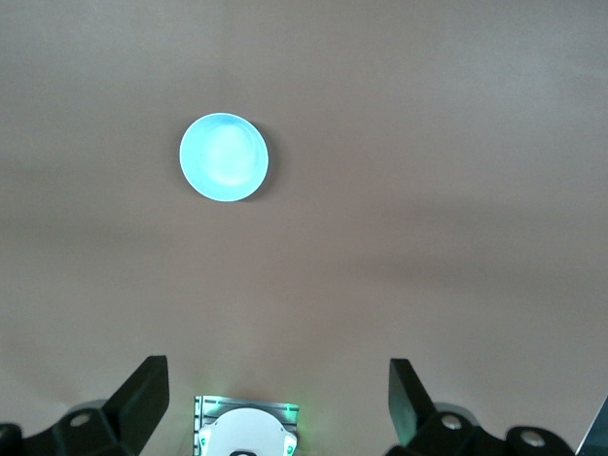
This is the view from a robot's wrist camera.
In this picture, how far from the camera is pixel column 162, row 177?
563 millimeters
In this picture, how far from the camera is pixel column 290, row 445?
708 millimeters
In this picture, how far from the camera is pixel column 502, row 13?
490 millimeters
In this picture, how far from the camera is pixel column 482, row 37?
499 millimeters
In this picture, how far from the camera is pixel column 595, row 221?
584 millimeters
